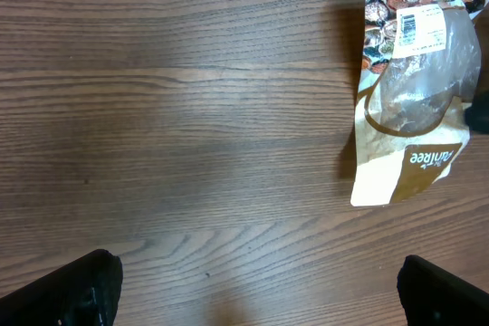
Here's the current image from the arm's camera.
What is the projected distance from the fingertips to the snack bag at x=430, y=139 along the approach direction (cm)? Around 21.6 cm to go.
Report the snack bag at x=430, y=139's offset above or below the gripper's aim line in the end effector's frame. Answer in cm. You'd move 3.9 cm down.
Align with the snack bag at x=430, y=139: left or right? Right, as far as I can tell.
